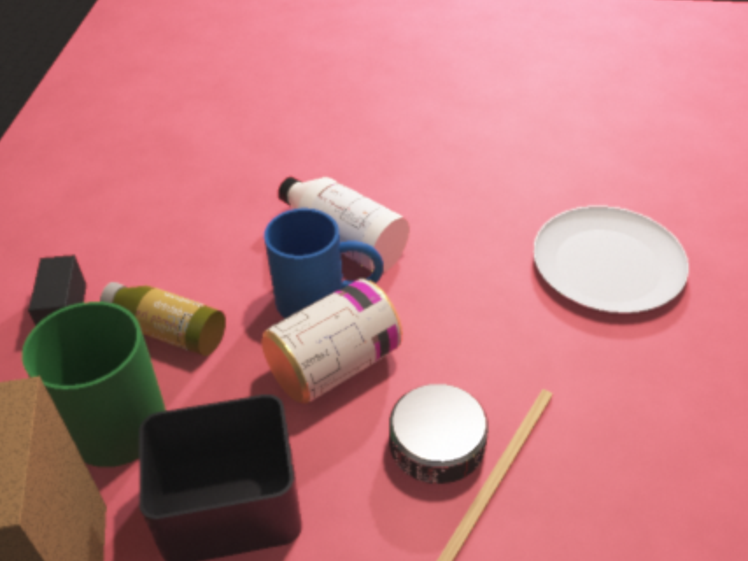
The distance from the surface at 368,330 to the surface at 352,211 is 161 mm.
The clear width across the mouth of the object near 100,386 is 84 mm.
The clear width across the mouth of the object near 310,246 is 63 mm.
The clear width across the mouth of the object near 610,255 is 157 mm.
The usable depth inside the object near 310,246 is 88 mm.
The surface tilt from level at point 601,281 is 0°.
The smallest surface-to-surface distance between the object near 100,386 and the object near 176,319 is 44 mm.
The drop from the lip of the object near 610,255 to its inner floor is 13 mm.
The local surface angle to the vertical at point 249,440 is 1°.
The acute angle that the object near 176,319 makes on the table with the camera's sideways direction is 25°.
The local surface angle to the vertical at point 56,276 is 90°.
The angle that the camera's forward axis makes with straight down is 45°.
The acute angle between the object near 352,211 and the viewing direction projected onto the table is 49°.
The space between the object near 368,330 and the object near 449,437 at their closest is 48 mm.
